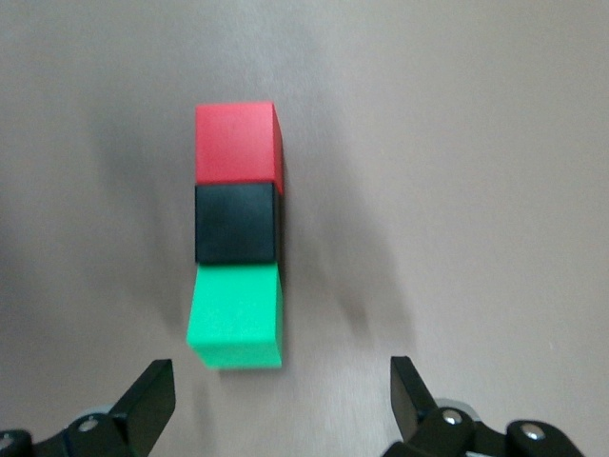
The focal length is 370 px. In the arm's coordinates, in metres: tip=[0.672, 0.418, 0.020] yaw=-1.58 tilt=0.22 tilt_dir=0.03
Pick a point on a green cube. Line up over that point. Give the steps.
Green cube: pixel (235, 327)
Going straight down, the gripper lands at: (282, 364)
Error right in the image ≈ -0.016 m
Error up in the image ≈ 0.020 m
Image right, in the arm's axes = (cos(yaw), sin(yaw)) = (cos(-1.58), sin(-1.58)) = (-0.009, -1.000)
Image up, in the arm's axes = (-sin(yaw), cos(yaw)) = (1.000, -0.009)
Move = error right · image right + error up · image up = -0.016 · (-0.009, -1.000) + 0.020 · (1.000, -0.009) = (0.020, 0.016) m
Target = tip + move = (0.672, 0.418) + (0.020, 0.016) = (0.692, 0.434) m
Distance to move = √(0.020² + 0.016²) = 0.026 m
Lined up before the move (within 0.02 m)? 0.026 ≥ 0.02, so no
